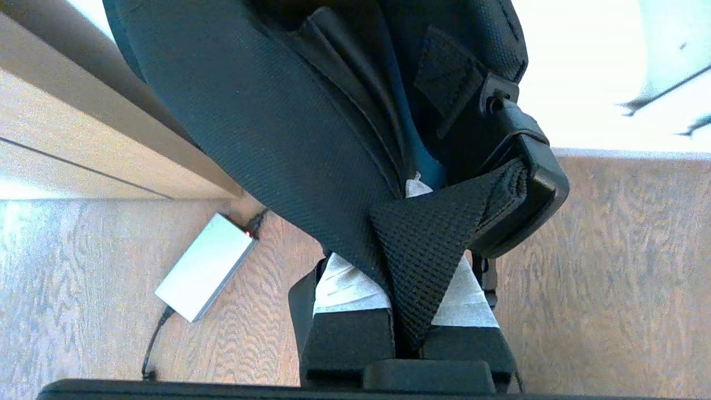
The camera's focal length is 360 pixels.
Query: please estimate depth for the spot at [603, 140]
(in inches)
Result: 30.6in.
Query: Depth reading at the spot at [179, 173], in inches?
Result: 23.1in.
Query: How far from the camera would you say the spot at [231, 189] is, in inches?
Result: 29.4in.
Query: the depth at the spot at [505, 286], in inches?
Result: 31.1in.
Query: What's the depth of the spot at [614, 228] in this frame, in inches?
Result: 32.0in.
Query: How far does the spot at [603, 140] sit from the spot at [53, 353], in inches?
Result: 50.6in.
